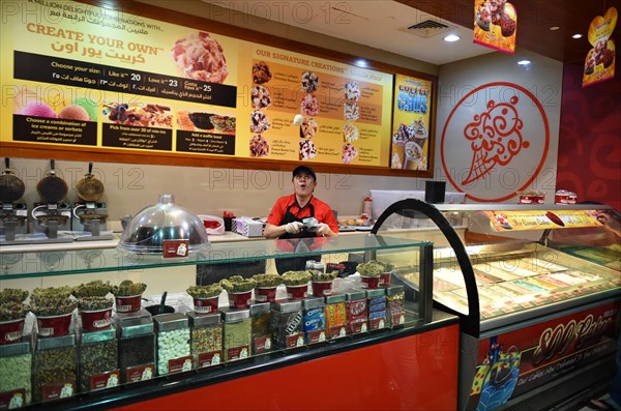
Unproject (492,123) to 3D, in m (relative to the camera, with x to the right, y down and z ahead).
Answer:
(2.39, -1.08, 5.54)

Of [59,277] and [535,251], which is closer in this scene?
[59,277]

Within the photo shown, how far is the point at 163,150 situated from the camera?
413 centimetres

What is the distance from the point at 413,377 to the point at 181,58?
141 inches

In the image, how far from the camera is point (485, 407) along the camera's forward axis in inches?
92.8

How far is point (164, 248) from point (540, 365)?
2.43 metres

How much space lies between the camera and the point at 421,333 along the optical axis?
211 cm

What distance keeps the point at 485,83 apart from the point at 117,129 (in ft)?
15.0

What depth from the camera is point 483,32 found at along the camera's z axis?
2.76 meters

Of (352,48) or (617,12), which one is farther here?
(352,48)

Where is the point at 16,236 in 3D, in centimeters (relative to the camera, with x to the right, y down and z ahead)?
(-226, 24, 323)

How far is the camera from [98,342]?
4.60ft

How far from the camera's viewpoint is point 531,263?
3.29m

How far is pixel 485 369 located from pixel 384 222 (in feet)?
3.32

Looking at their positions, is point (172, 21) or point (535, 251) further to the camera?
point (172, 21)

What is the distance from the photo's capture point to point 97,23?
147 inches

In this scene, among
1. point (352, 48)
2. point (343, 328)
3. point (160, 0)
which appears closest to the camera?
point (343, 328)

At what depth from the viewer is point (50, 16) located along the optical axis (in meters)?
3.52

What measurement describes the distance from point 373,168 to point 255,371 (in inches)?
173

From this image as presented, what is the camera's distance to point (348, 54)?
5.34 meters

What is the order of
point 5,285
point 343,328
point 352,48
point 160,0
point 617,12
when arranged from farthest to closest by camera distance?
point 352,48 → point 160,0 → point 617,12 → point 343,328 → point 5,285

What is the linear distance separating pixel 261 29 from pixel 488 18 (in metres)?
2.64

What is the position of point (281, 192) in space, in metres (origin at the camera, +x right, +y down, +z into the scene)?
(-0.35, -0.16, 4.92)
